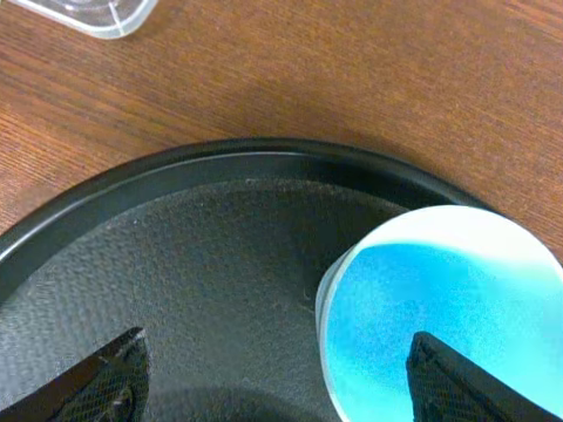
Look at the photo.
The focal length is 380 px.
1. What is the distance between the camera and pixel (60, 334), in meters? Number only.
0.185
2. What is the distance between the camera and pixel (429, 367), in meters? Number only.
0.082
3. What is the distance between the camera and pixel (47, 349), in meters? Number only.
0.183
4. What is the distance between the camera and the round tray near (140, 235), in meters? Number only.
0.193
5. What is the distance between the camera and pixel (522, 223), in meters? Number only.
0.211
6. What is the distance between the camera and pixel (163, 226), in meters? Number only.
0.195
